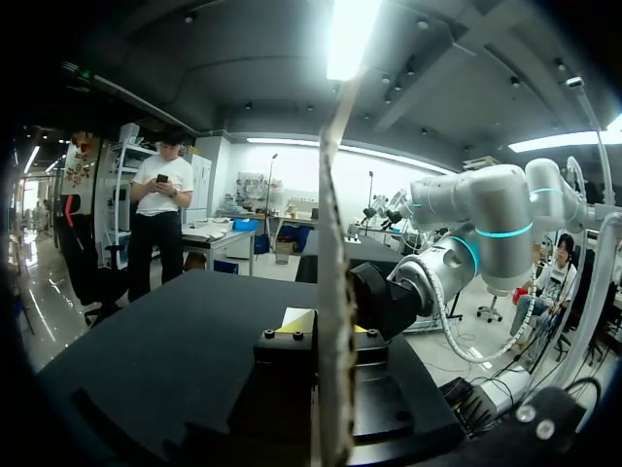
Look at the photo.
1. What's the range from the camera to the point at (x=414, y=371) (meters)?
0.298 m, roughly.
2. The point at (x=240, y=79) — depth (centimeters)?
It's roughly 268.7 cm from the lens.
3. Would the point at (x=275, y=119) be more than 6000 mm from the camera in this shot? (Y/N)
N.
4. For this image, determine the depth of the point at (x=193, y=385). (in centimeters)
Approximately 20.7 cm.
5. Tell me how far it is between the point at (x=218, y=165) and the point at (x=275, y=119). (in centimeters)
Approximately 168.7 cm.
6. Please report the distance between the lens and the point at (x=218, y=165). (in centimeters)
The point at (x=218, y=165) sits about 395.8 cm away.
